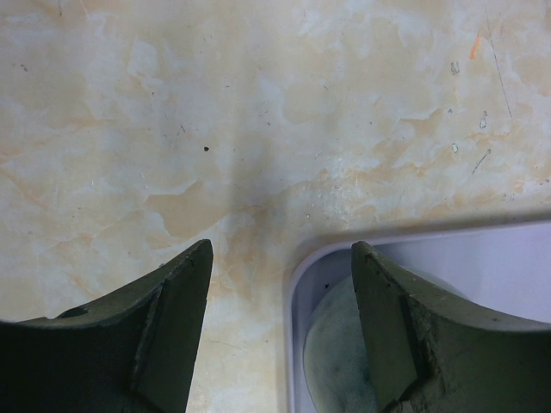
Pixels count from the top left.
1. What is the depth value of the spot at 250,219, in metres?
0.190
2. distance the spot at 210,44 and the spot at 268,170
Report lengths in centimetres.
7.1
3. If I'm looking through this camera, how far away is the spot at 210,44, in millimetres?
170
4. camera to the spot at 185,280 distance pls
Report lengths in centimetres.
11.1
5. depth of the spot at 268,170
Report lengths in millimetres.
187
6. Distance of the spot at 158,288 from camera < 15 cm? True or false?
true
